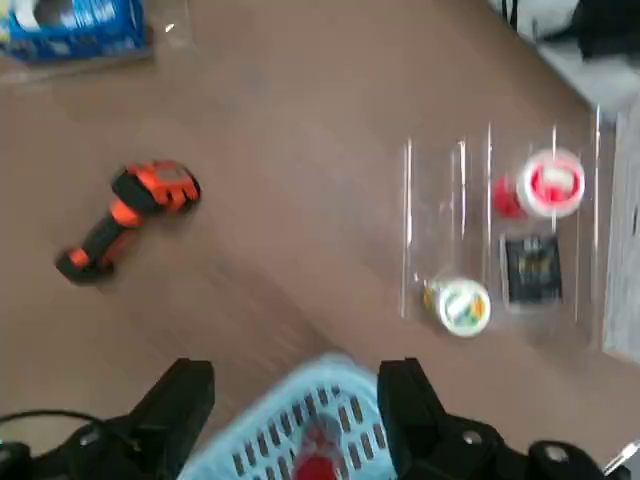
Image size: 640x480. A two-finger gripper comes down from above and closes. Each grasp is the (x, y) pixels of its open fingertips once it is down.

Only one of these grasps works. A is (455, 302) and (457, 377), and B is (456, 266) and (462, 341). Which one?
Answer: B

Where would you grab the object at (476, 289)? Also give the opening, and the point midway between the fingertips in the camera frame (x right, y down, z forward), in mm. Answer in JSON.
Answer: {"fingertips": [[439, 333], [471, 273]], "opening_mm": 76, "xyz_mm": [150, 67, 437]}

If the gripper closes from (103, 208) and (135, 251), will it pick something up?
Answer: Yes

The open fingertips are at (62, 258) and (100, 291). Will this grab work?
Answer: No

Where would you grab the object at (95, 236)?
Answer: [[106, 200], [145, 244]]

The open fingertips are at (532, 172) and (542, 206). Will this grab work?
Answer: No

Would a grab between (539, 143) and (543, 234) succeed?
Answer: Yes

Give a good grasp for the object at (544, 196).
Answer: [[525, 150], [549, 227]]

